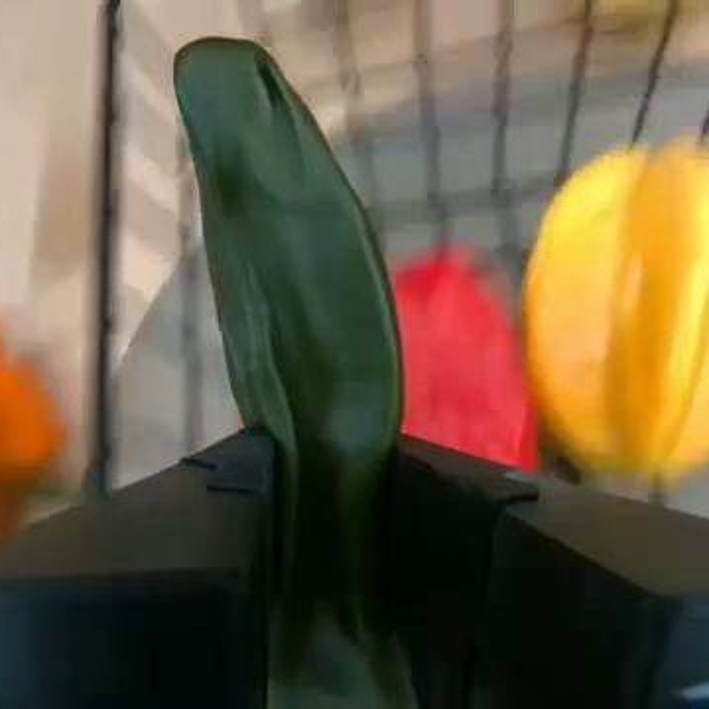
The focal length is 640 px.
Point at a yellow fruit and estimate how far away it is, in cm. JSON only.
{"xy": [666, 282], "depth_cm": 16.7}
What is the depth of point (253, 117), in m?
0.102
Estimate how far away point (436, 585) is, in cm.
8.0
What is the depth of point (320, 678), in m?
0.096
